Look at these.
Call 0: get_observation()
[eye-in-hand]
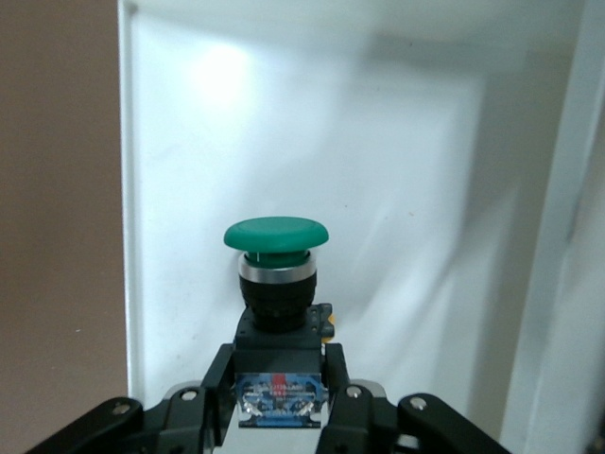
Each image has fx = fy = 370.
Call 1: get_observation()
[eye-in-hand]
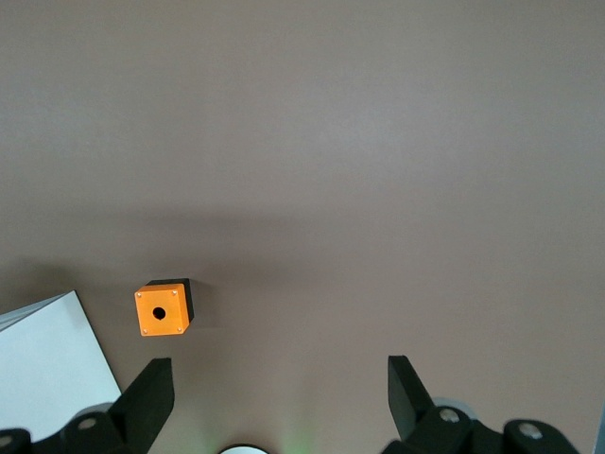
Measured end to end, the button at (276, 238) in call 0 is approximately 4.0 cm.
